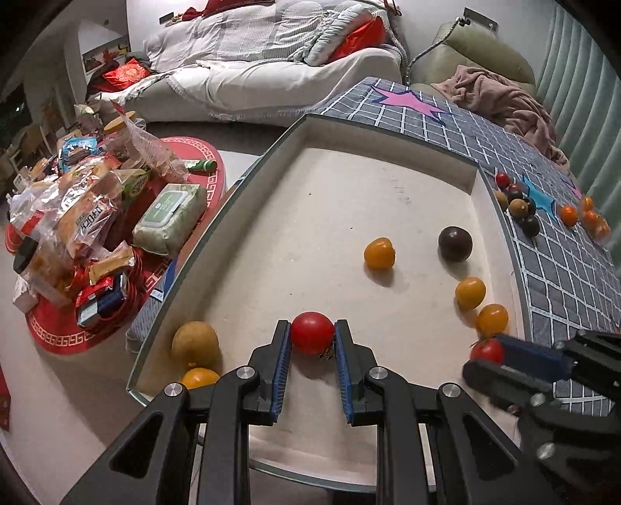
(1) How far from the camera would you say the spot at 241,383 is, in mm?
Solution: 72 mm
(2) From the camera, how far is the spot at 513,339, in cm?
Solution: 9.9 cm
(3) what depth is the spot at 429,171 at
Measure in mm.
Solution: 236 mm
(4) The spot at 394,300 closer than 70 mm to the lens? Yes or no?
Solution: no
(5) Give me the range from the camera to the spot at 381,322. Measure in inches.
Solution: 5.5 in
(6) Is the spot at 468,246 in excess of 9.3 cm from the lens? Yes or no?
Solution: yes
